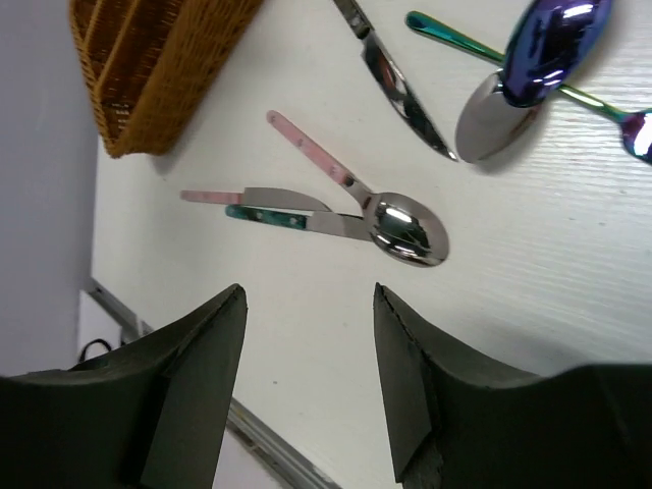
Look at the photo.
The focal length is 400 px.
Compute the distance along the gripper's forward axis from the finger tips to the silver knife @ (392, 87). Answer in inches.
7.2 in
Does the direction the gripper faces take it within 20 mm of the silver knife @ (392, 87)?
no
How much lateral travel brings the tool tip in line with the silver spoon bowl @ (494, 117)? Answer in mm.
right 99 mm
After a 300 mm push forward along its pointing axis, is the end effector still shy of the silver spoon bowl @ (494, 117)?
no
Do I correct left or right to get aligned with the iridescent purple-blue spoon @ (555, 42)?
right
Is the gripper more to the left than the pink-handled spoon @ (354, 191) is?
yes
